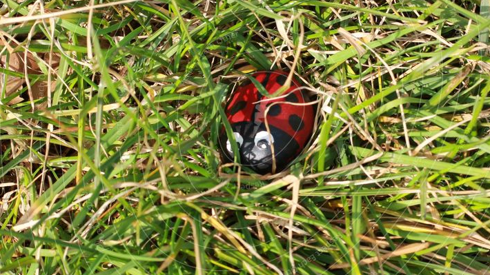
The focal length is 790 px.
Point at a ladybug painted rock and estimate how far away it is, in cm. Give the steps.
Pixel: (267, 123)
Endpoints: (249, 167), (288, 74)
Size in pixels = sqrt((288 - 249)^2 + (167 - 74)^2) = 101 px
Actual size ≈ 6.0 cm
Depth = focal length * actual size / size in pixels = 790 * 6.0 / 101 = 46.9 cm
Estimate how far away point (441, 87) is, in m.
0.487
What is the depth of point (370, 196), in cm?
48.0
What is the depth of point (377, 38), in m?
0.499
